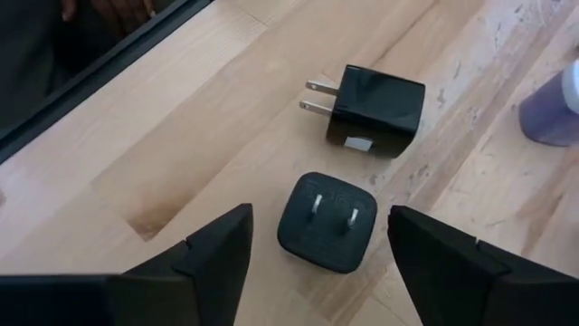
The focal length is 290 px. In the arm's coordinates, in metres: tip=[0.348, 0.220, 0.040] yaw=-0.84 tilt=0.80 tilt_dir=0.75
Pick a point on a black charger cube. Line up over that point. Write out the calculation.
Black charger cube: pixel (374, 114)
Spot straight below the gripper: (313, 236)
Offset right in the image ≈ 0.026 m
Offset up in the image ≈ 0.045 m
Image right, in the arm's axes = (cos(yaw), sin(yaw)) = (cos(-0.84), sin(-0.84)) = (0.667, -0.745)
Image up, in the arm's axes = (-sin(yaw), cos(yaw)) = (0.745, 0.667)
Move = offset right × image right + offset up × image up = 0.026 × (0.667, -0.745) + 0.045 × (0.745, 0.667) = (0.051, 0.011) m
Goal = tip + move = (0.348, 0.220) + (0.051, 0.011) = (0.399, 0.231) m
Distance to move = √(0.051² + 0.011²) = 0.052 m
Lined up before the move (within 0.02 m)? 0.052 ≥ 0.02, so no
